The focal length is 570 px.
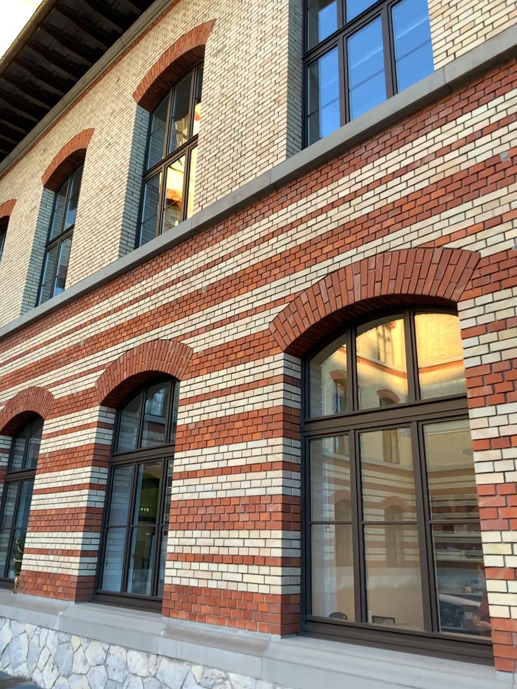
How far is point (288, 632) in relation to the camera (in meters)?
4.43

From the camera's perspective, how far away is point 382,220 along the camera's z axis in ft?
15.8

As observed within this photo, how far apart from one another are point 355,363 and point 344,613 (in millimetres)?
1976

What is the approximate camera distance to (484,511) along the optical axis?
3555 mm

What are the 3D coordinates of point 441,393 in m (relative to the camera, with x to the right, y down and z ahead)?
(1.38, 0.42, 4.28)

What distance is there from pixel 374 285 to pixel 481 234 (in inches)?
37.3

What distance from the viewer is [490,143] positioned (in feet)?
14.0

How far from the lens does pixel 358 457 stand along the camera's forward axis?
473cm

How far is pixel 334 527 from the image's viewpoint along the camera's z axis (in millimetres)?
4668

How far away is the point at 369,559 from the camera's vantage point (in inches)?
175

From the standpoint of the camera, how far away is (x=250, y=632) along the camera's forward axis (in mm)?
4535

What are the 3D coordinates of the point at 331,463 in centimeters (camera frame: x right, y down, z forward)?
(63, 107, 486)

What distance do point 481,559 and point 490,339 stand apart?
1.40 meters

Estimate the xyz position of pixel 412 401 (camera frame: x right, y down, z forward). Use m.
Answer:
(1.19, 0.49, 4.41)

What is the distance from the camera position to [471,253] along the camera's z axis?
4.13m
